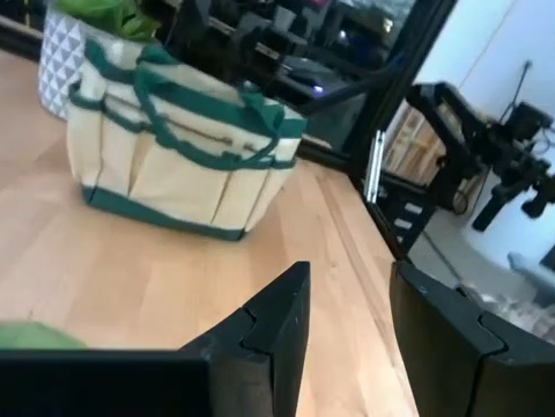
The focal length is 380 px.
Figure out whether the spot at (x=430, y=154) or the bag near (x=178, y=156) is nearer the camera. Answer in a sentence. Of the bag near (x=178, y=156) and the spot at (x=430, y=154), the camera is closer to the bag near (x=178, y=156).
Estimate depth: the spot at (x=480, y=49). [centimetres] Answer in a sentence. The camera sees the spot at (x=480, y=49) at a depth of 315.3 centimeters.
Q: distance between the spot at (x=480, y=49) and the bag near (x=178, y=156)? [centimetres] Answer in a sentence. The spot at (x=480, y=49) and the bag near (x=178, y=156) sit about 365.0 centimeters from each other.
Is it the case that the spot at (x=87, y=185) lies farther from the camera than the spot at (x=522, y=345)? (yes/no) Yes.
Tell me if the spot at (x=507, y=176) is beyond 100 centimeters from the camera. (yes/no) No.
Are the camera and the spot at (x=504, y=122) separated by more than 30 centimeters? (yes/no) Yes.
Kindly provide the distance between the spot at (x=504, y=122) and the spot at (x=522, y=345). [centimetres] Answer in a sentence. From the spot at (x=504, y=122) to the spot at (x=522, y=345) it is 83.5 centimeters.
